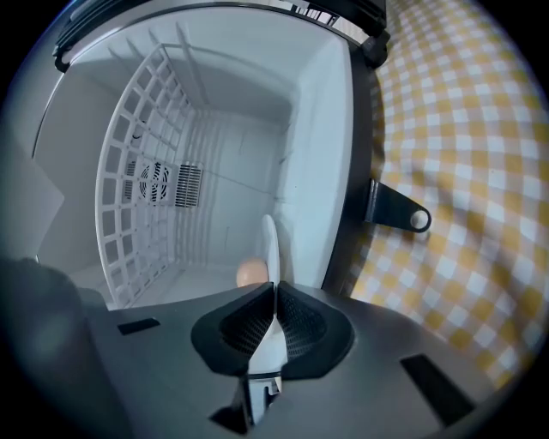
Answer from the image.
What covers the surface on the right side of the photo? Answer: A checkered cloth
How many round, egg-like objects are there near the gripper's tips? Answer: One
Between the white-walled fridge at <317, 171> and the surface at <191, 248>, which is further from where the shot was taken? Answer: The surface at <191, 248>
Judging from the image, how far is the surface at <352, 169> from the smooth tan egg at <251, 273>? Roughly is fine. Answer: 138 millimetres
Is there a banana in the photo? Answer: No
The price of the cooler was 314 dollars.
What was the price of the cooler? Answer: 314 dollars
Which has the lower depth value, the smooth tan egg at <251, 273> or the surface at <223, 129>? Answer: The smooth tan egg at <251, 273>
